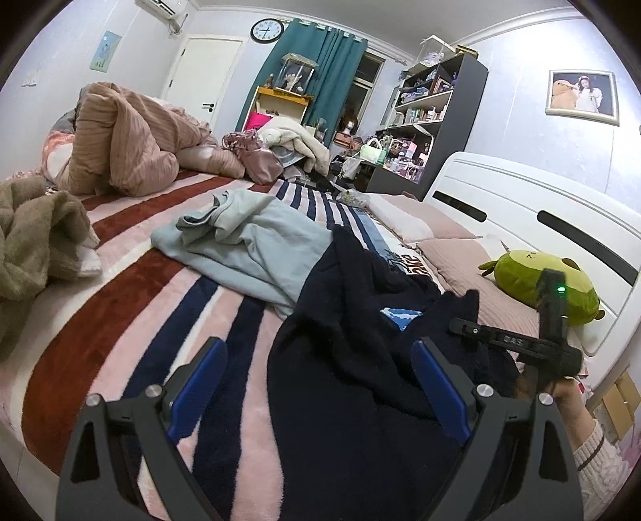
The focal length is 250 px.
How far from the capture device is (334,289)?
291mm

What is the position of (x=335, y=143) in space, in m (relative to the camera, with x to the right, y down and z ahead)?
(0.199, -1.590, 2.772)

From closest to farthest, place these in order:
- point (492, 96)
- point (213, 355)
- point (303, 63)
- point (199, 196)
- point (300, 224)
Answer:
point (213, 355)
point (300, 224)
point (199, 196)
point (492, 96)
point (303, 63)

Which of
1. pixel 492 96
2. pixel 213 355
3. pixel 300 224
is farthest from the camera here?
pixel 492 96

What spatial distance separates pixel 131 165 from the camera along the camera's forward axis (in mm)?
396

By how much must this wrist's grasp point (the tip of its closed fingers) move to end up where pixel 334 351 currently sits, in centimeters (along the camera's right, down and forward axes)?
(1.6, 5.0, 12.0)

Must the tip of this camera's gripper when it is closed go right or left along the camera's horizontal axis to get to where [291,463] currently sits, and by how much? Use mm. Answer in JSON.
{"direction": "left", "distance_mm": 22}

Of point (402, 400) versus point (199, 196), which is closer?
point (402, 400)

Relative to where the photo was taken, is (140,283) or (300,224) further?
(300,224)

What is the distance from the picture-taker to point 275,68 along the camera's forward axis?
213.0 cm

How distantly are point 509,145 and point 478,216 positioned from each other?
566 mm

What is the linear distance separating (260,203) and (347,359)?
28.2 cm

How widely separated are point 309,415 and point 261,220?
29.0 cm

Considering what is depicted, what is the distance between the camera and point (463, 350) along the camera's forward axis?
0.27 m

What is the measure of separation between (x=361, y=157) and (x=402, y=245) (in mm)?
1377

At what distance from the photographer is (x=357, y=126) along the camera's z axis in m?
2.72

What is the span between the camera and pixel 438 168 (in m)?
1.47

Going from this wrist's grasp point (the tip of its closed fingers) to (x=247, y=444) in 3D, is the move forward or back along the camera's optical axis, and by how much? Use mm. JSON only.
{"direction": "forward", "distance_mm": 22}

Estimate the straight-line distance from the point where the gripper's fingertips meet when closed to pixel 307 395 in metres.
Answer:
0.11

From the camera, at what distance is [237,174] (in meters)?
0.94

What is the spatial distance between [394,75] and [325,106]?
110.9 cm

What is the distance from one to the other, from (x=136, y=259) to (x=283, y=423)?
300 millimetres

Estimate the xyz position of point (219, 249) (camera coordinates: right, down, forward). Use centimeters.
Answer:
(-15.1, -3.2, 34.5)

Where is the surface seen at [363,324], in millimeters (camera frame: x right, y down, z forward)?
(48, 60, 267)

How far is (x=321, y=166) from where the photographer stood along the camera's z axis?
6.203 ft

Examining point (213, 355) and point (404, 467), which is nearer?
point (213, 355)

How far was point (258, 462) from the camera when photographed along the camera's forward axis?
141mm
